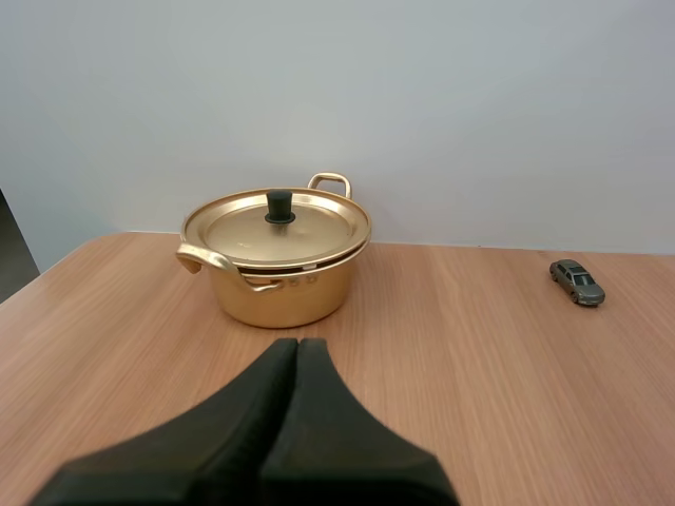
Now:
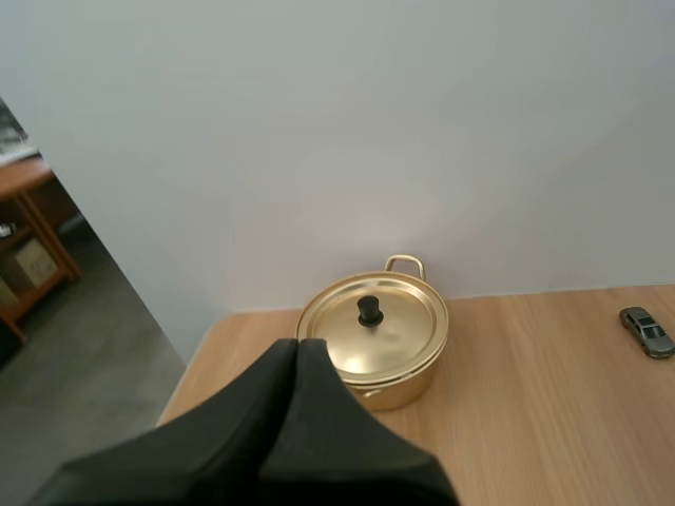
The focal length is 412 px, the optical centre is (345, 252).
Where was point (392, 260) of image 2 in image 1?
[318, 178]
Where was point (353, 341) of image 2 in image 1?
[255, 234]
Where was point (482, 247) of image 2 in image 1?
[417, 181]
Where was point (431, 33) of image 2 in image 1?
out of view
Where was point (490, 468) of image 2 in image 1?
[397, 391]
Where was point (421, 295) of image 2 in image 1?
[343, 211]
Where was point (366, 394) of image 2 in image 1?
[259, 288]
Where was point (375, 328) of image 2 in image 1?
[284, 226]
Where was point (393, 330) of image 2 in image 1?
[305, 230]
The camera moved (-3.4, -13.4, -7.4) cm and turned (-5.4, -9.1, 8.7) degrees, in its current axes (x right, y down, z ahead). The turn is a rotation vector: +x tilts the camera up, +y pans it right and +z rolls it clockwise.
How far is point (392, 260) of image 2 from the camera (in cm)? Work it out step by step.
Same point in image 1: (318, 178)
Lens distortion: small
With the camera's turn undone = (318, 178) rotated by (5.4, 9.1, -8.7) degrees = (369, 137)
Parallax in y = 137 - 260 = -123 px
Pixels from centre = 137 - 252 = -115 px
Depth = (focal length · move down - pixels from centre · move ahead) / parallax = (412 · (-13.4) - (-115) · (-7.4)) / (-123) = (-5520.8 - 851) / (-123) = -6371.8 / (-123) = 51.8 cm
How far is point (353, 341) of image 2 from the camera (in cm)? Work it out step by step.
Same point in image 1: (255, 234)
Lens distortion: small
With the camera's turn undone = (255, 234) rotated by (5.4, 9.1, -8.7) degrees = (317, 204)
Parallax in y = 204 - 341 = -137 px
Pixels from centre = 204 - 252 = -48 px
Depth = (focal length · move down - pixels from centre · move ahead) / parallax = (412 · (-13.4) - (-48) · (-7.4)) / (-137) = (-5520.8 - 355.2) / (-137) = -5876 / (-137) = 42.9 cm
